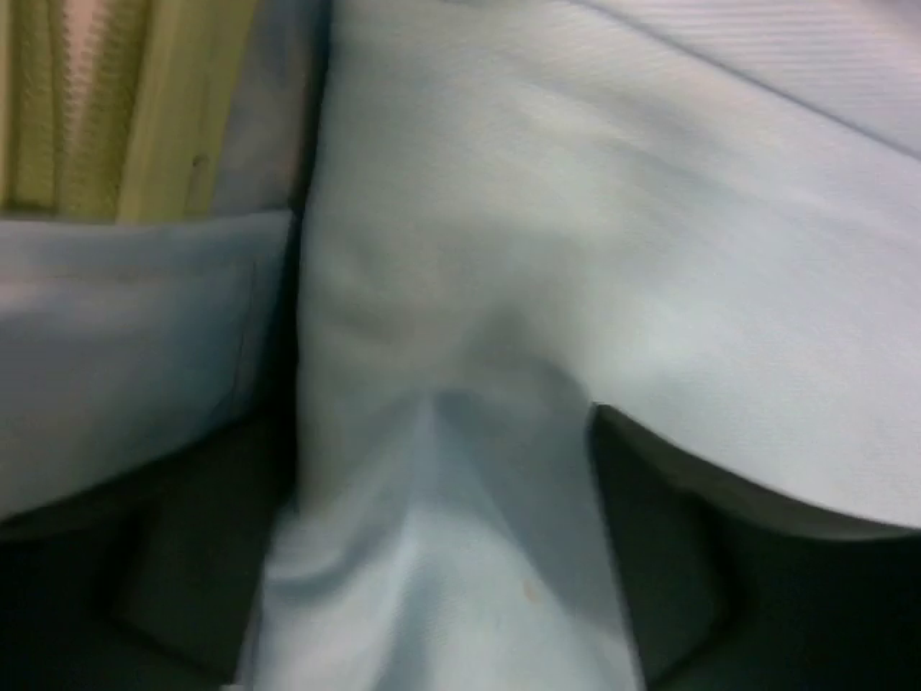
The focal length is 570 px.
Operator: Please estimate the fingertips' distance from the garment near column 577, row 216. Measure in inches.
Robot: Approximately 2.5 in.
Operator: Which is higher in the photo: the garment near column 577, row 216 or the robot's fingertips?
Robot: The garment near column 577, row 216.
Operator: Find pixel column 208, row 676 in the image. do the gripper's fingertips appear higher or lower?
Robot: Higher.
